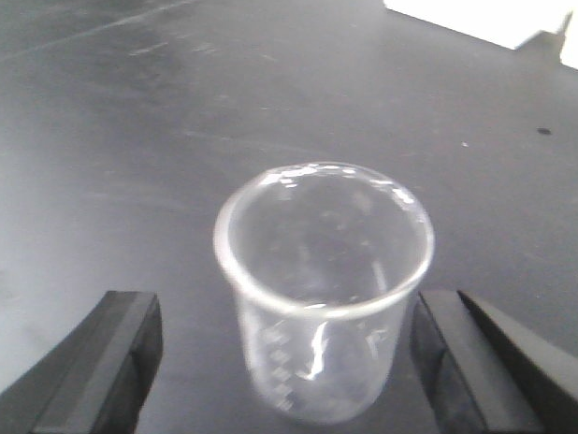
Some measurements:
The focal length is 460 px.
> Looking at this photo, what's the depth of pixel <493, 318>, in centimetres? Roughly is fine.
9 centimetres
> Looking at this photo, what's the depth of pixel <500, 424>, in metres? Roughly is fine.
0.07 metres
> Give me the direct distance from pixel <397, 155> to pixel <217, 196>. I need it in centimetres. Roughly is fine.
11 centimetres
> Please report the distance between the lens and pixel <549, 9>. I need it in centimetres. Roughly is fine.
33 centimetres
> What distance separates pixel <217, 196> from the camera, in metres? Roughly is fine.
0.25 metres
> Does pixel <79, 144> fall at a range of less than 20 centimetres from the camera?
No
